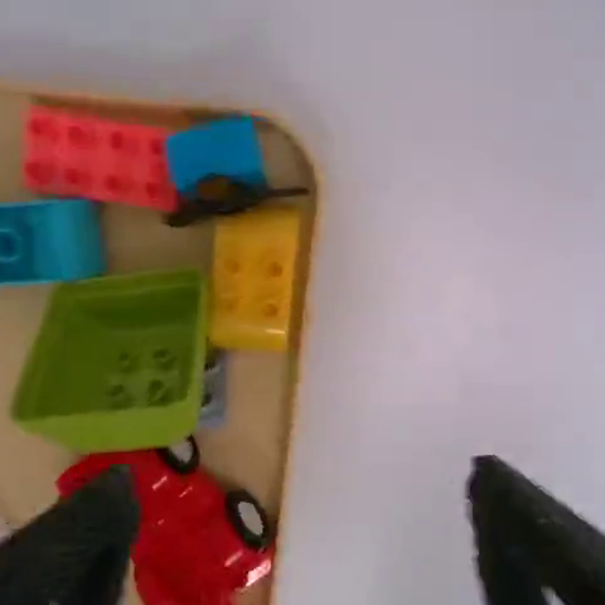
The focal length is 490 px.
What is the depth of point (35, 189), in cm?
20.0
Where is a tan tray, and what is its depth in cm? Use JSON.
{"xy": [289, 373], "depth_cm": 21.8}
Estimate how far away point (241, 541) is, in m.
0.219
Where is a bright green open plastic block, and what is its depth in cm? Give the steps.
Position in the image: (115, 358)
Edge pixels: (27, 361), (204, 361)
Size in the image = 204 − 27 = 177 px
Physical size ≈ 6.4 cm
Depth = focal length × physical size ÷ size in the image = 490 × 6.4 ÷ 177 = 17.7 cm
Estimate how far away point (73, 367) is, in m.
0.185
